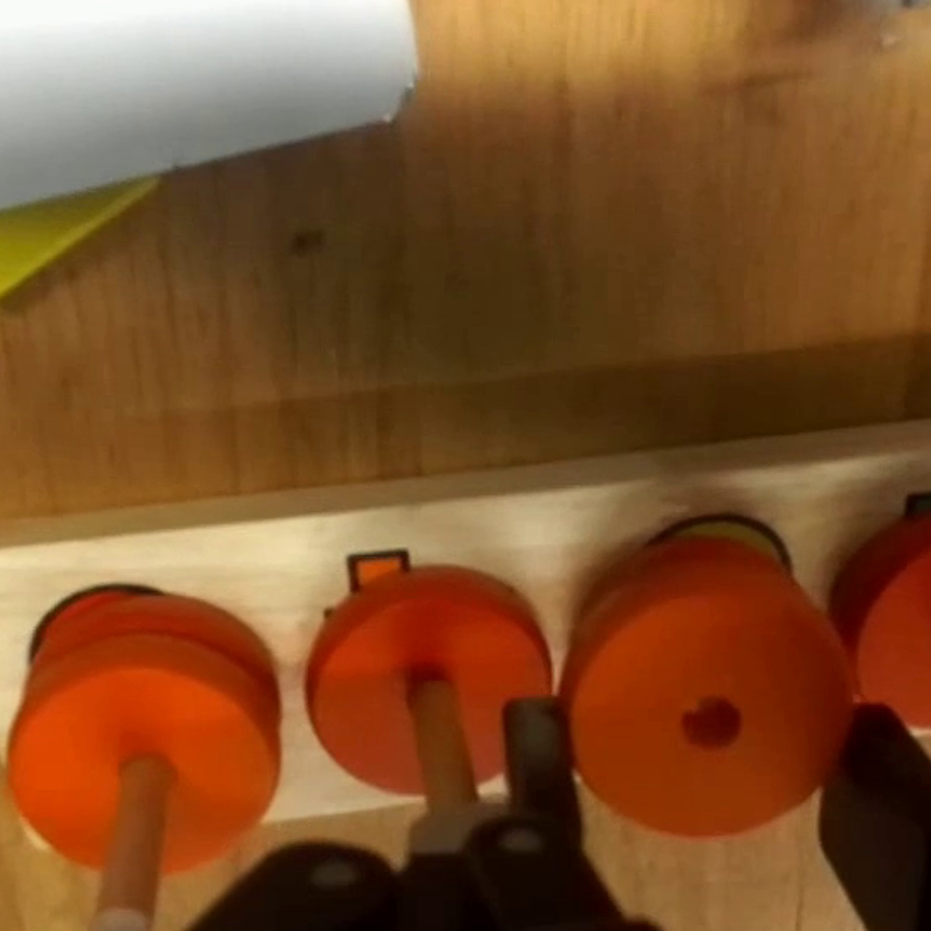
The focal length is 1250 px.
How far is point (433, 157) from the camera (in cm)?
16.7
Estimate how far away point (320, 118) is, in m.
0.141
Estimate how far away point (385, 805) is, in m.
0.217
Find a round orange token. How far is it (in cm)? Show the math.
Pixel: (710, 703)
Opposite edges: (570, 717), (841, 652)
Apparent size = sqrt((841 - 570)^2 + (717 - 652)^2) = 279 px
Actual size ≈ 3.5 cm
Depth = focal length * actual size / apparent size = 1250 * 3.5 / 279 = 15.7 cm
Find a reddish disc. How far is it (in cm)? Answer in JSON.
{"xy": [438, 623], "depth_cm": 17.7}
